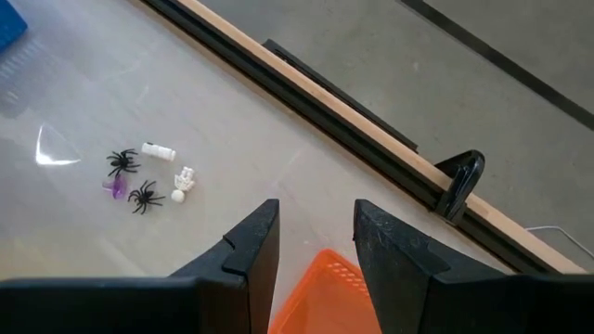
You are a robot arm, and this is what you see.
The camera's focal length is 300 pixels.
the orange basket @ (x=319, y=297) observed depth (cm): 27.9
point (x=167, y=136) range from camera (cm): 31.1
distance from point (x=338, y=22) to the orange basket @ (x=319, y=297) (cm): 133.4
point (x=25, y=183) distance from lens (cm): 29.2
